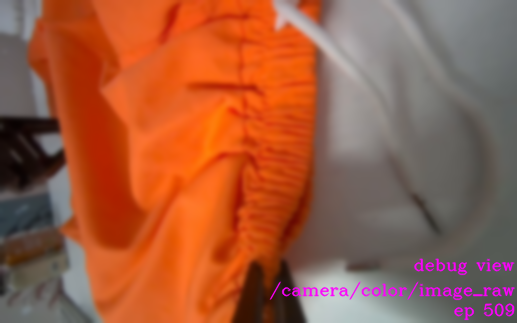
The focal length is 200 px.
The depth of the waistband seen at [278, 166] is 10.0 cm.
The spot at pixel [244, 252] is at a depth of 10.2 cm.
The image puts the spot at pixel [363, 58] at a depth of 8.6 cm.
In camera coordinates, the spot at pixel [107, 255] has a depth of 18.7 cm.
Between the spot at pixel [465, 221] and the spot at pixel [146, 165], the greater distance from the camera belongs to the spot at pixel [146, 165].
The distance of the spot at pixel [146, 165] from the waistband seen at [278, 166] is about 11.3 cm.
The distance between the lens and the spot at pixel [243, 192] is 11.2 cm.
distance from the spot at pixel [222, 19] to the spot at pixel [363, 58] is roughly 8.0 cm
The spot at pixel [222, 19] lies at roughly 11.4 cm from the camera.
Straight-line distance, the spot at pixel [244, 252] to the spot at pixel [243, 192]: 2.9 cm.
